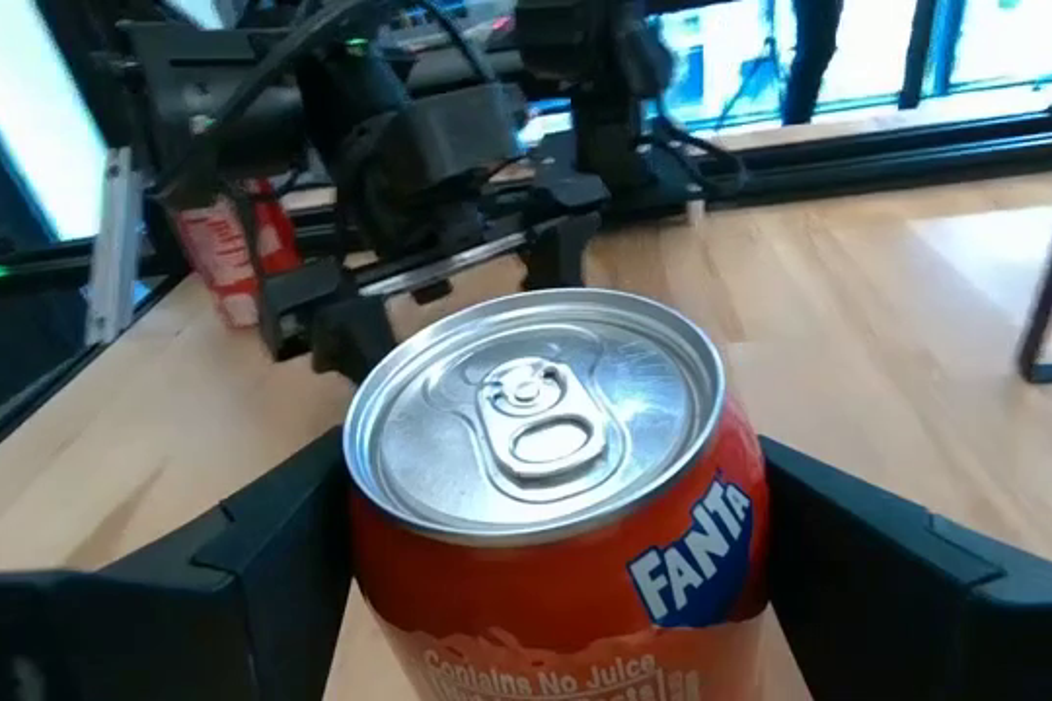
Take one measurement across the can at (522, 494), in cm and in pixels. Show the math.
Physical span ≈ 5.4 cm
Opposite edges: (353, 494), (766, 494)
Span in the image = 766 - 353 = 413 px
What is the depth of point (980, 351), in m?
0.287
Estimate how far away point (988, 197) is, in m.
0.411
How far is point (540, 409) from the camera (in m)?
0.084
